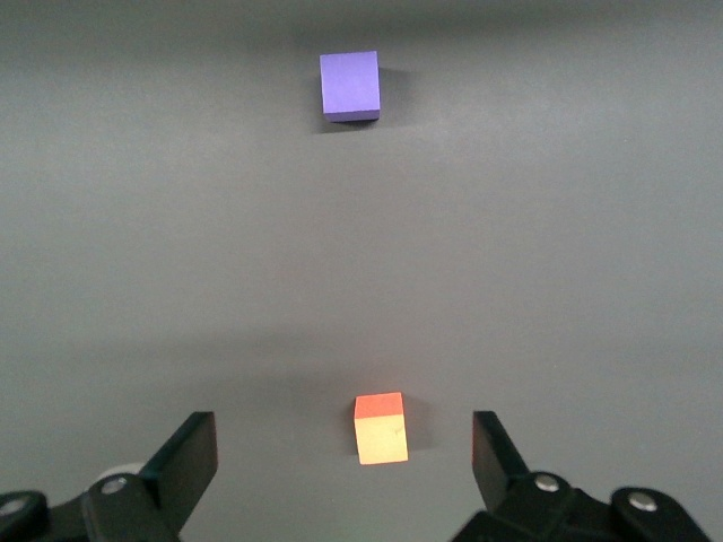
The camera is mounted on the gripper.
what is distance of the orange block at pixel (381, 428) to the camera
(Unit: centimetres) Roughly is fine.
about 53 cm

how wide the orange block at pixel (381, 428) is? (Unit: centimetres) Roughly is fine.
about 6 cm

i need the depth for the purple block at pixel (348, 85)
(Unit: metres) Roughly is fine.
about 0.47 m

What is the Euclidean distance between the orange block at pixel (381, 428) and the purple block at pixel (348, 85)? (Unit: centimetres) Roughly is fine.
about 40 cm

